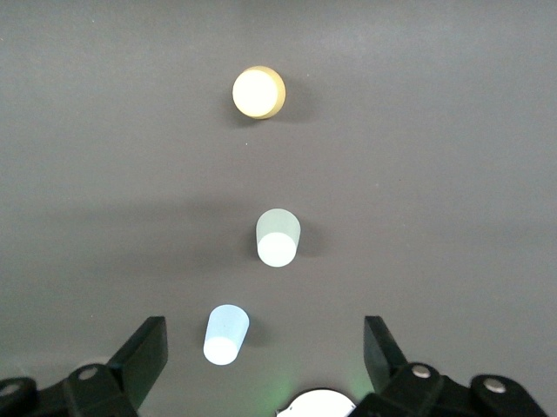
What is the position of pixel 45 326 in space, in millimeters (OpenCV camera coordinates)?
(-454, 225, 644)

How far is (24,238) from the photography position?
22.97 inches

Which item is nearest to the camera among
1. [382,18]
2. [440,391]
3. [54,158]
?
[440,391]

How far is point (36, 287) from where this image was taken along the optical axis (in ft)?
2.022

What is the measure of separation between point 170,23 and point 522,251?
67.5 centimetres

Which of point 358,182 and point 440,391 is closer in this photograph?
point 440,391

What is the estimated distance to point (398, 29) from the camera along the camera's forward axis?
470 millimetres

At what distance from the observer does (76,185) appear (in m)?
0.551

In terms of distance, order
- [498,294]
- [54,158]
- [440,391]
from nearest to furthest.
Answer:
1. [440,391]
2. [54,158]
3. [498,294]

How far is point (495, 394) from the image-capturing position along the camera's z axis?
0.092 meters

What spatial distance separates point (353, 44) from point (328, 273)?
369 mm

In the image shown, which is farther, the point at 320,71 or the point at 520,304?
the point at 520,304

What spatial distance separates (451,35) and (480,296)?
1.464ft

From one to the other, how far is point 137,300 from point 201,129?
1.124 ft

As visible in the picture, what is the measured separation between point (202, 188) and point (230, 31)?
0.238 m

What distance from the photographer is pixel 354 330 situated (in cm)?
63.8

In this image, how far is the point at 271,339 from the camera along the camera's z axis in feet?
2.120

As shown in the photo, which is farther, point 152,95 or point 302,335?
point 302,335

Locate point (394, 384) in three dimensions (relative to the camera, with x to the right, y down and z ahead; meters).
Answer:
(0.034, 0.053, 0.101)

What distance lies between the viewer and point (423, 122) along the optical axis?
0.511 m

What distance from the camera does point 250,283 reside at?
607mm

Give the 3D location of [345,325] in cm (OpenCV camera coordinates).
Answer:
(12.1, 21.8, 63.3)

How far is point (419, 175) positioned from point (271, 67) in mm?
283
